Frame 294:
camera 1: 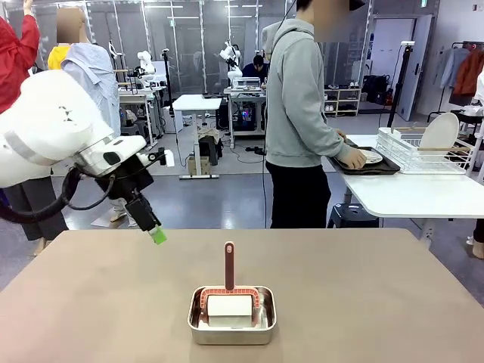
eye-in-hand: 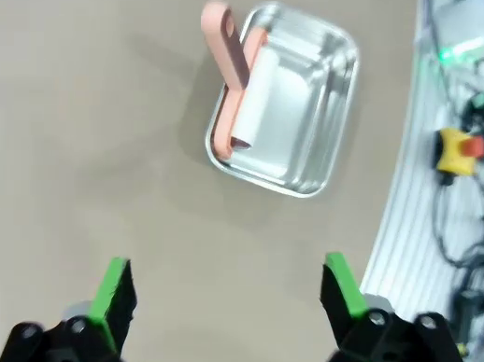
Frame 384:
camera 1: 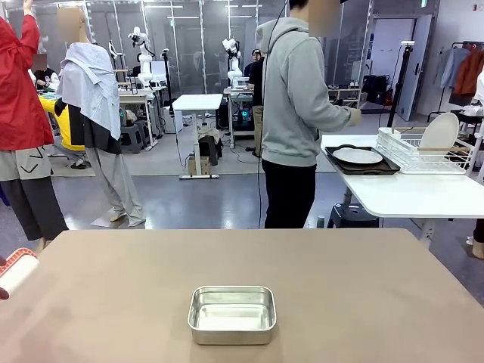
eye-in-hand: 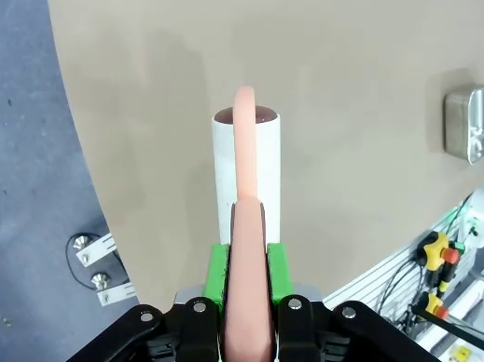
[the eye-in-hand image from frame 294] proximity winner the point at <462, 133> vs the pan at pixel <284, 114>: the pan at pixel <284, 114>
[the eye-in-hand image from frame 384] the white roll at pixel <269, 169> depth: 19.6 centimetres
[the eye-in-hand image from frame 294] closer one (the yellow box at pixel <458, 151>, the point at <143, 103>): the point at <143, 103>
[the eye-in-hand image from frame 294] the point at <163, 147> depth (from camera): 35.0 centimetres
